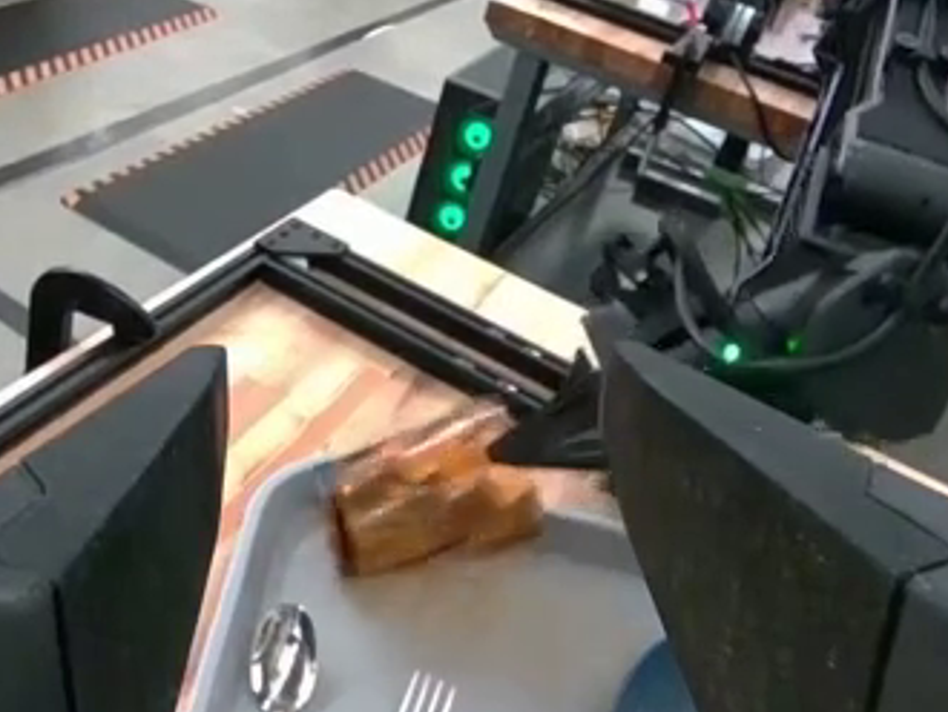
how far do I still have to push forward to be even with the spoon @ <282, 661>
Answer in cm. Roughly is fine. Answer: 28 cm
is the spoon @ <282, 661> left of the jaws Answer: Yes
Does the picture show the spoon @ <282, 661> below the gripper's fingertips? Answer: Yes
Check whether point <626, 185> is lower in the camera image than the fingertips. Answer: No
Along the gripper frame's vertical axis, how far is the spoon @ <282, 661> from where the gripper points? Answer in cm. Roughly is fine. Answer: 32 cm down
